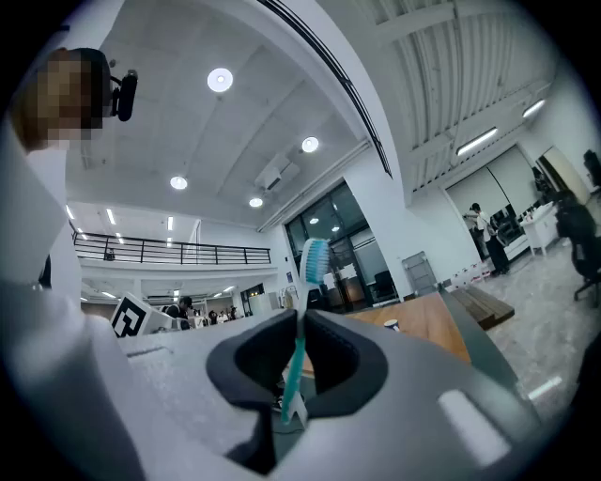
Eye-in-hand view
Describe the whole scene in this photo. A fisheye view shows a black gripper holding a teal and white toothbrush upright in a large, bright indoor space. Round ceiling lights, a railed upper level and dark-framed glass are visible behind it. Several people are in the background, and a person with a blurred face is close by at the upper left.
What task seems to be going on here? The gripper seems to be picking up or moving a toothbrush.
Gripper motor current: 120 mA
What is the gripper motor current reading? The gripper motor current reading is 120 mA.
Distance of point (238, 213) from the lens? roughly 21.2 ft
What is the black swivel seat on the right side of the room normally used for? It is normally used for sitting on, such as when working at a desk.
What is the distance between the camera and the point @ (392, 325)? roughly 1.9 ft
